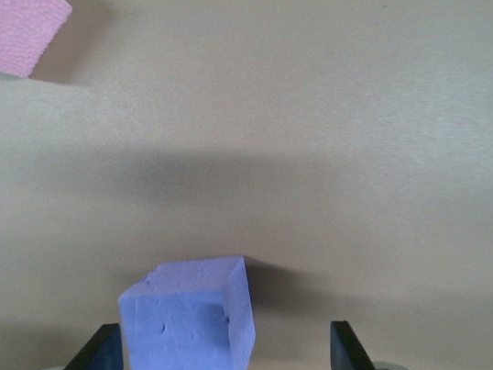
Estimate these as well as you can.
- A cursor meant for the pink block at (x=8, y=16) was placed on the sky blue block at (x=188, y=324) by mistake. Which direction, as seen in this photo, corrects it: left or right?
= left
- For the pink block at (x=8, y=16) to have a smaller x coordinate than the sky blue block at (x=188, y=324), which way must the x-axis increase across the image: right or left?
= right
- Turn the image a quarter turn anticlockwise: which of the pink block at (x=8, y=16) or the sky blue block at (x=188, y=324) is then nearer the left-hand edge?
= the pink block
